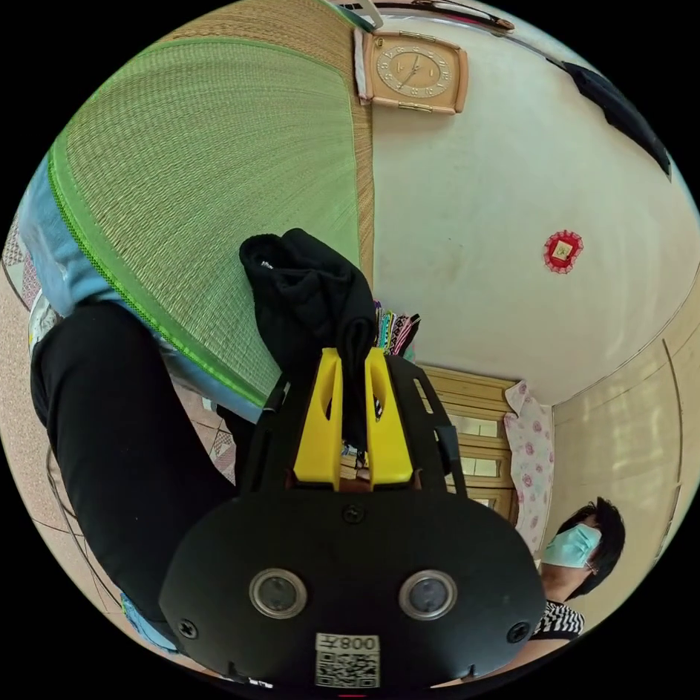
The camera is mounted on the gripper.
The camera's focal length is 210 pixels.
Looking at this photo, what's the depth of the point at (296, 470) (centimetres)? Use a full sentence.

The point at (296, 470) appears at a camera distance of 6.2 cm.

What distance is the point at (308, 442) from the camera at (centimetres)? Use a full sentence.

Along the camera's viewing axis, the point at (308, 442) is 7.1 cm out.

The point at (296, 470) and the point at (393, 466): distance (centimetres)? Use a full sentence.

The segment joining the point at (296, 470) and the point at (393, 466) has a length of 3.3 cm.

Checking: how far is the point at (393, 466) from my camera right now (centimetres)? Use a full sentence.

The range from the camera to the point at (393, 466) is 6.3 cm.

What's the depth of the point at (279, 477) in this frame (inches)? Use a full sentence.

The estimated depth of the point at (279, 477) from the camera is 2.3 in.

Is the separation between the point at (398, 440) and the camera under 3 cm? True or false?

false

